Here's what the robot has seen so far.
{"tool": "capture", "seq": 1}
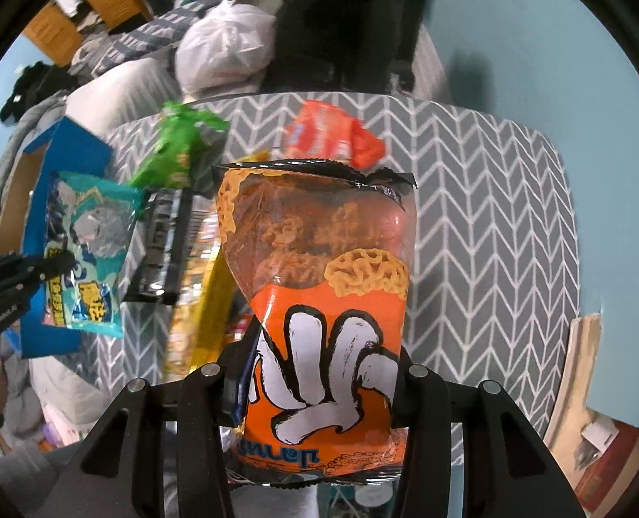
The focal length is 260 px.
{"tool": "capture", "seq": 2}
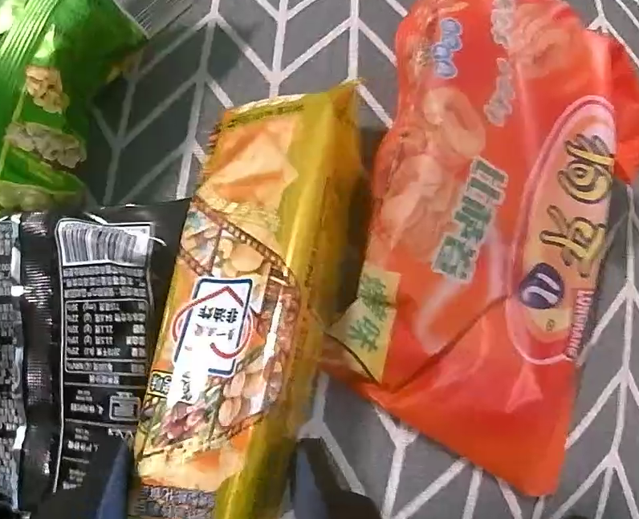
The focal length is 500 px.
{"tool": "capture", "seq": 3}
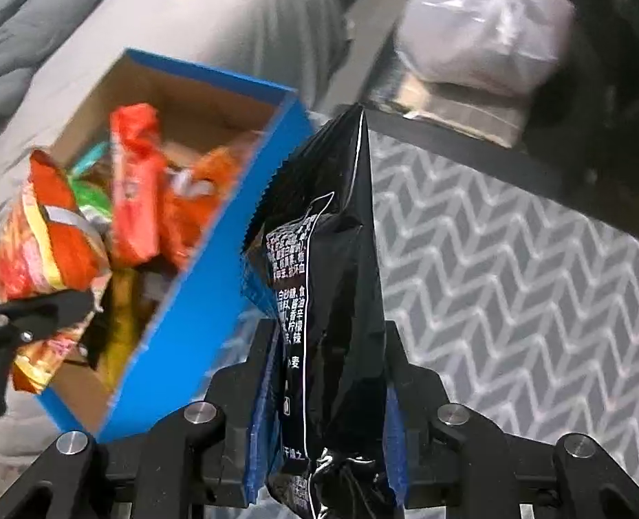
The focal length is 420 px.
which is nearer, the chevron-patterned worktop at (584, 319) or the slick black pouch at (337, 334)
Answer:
slick black pouch
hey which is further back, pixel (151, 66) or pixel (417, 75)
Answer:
pixel (417, 75)
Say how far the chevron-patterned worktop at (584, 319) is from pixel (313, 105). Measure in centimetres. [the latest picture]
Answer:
112
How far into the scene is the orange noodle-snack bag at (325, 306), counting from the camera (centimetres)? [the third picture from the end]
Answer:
8
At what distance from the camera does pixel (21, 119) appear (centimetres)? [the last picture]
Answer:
99
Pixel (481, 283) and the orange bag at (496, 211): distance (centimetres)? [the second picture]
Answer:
2
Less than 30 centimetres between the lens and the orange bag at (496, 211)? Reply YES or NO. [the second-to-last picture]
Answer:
YES
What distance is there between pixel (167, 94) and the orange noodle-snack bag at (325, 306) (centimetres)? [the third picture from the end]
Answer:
138
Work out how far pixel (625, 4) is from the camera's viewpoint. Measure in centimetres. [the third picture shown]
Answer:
32
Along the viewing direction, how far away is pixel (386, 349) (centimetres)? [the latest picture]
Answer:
10
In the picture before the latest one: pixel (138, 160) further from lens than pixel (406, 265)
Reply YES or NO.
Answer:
YES
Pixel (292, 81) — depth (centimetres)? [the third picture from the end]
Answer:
52
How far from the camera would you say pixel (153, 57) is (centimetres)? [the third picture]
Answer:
34
